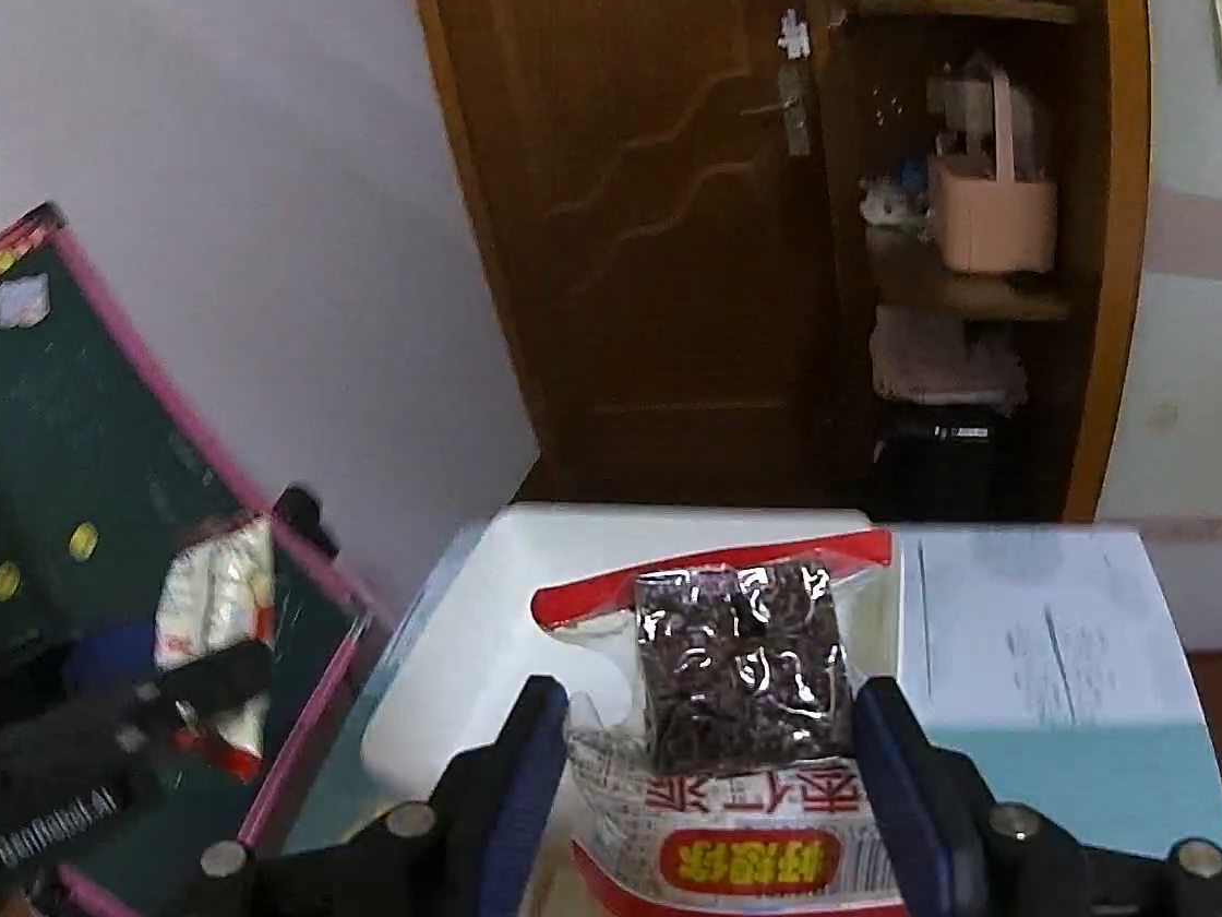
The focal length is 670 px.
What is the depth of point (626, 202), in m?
1.382
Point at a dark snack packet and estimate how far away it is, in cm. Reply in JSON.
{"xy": [741, 653], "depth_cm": 12.4}
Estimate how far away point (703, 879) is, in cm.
11.3
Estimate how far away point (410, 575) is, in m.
1.311
